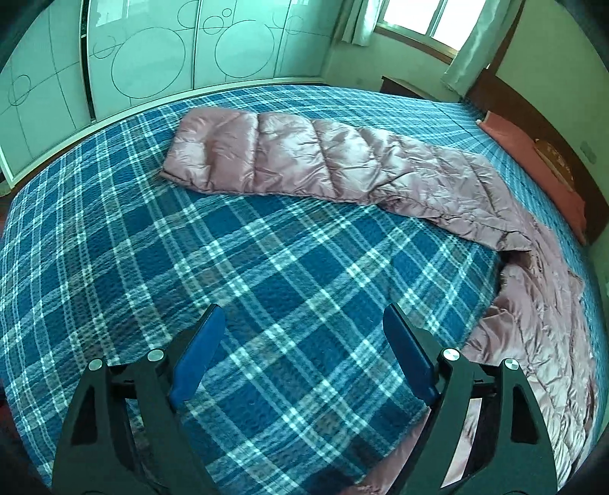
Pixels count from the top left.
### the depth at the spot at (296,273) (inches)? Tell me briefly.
The spot at (296,273) sits 6.9 in from the camera.

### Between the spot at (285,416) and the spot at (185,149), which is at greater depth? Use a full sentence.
Measured from the camera, the farther of the spot at (285,416) and the spot at (185,149) is the spot at (185,149).

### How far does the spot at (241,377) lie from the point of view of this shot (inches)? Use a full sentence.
The range from the camera to the spot at (241,377) is 4.9 in.

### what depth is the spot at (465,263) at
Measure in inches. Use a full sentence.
Relative to the camera, the spot at (465,263) sits at a depth of 9.1 in.

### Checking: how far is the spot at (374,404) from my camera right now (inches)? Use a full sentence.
From the viewpoint of this photo, the spot at (374,404) is 5.1 in away.

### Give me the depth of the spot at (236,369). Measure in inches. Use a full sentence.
The distance from the camera to the spot at (236,369) is 5.0 in.

